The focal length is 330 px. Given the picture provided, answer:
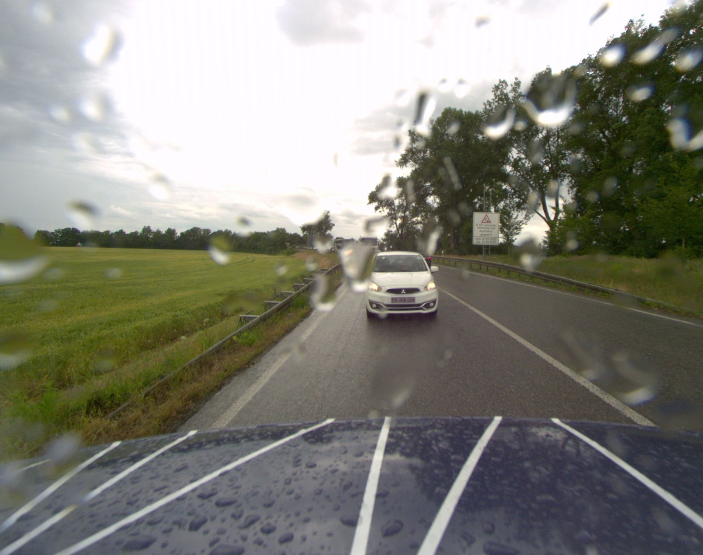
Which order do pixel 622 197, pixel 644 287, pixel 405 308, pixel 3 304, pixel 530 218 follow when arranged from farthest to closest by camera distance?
pixel 530 218
pixel 622 197
pixel 3 304
pixel 644 287
pixel 405 308

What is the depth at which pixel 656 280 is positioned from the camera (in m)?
14.0

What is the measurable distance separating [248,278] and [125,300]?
482 inches

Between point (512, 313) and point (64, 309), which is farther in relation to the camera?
point (64, 309)

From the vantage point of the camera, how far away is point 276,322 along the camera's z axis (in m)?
7.53

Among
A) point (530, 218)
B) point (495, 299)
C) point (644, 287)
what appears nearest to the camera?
point (495, 299)

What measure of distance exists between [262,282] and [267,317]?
17835 mm

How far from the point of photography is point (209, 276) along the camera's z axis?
31.6 metres

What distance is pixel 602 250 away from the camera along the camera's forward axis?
38.3 metres

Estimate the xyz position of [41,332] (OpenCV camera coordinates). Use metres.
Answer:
(-8.65, 1.50, 10.53)

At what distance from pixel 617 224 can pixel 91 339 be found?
163ft

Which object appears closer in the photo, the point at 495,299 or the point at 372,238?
the point at 495,299

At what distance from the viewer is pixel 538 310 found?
7976 millimetres

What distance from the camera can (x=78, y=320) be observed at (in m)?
12.1

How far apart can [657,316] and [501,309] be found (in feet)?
11.2

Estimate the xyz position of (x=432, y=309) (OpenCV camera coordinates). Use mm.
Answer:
(1848, 712, 7147)

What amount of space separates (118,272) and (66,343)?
31.8 m

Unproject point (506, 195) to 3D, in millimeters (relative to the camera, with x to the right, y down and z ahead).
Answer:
(30936, -16199, 59871)

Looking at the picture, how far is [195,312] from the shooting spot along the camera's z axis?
11.8m

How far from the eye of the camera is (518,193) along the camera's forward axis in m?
51.5

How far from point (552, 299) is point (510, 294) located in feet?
4.71

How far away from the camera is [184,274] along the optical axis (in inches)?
1338

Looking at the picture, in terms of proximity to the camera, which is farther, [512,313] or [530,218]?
[530,218]
